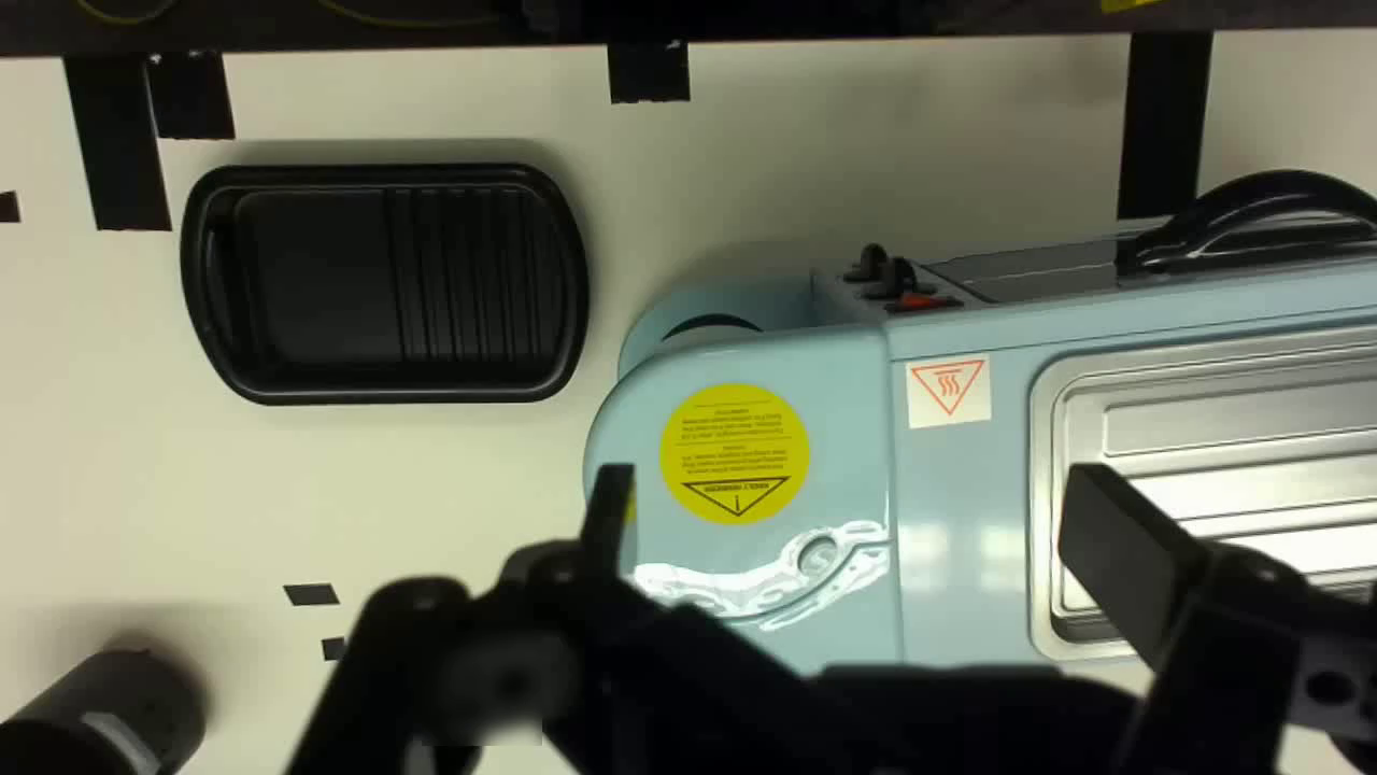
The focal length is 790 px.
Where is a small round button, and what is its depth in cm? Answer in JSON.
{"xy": [818, 554], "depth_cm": 35.5}
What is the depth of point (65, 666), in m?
0.637
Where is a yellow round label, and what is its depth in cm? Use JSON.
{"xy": [735, 453], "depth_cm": 34.4}
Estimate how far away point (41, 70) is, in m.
0.507
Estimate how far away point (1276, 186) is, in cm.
33.5
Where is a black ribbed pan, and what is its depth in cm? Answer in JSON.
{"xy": [385, 285], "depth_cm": 54.1}
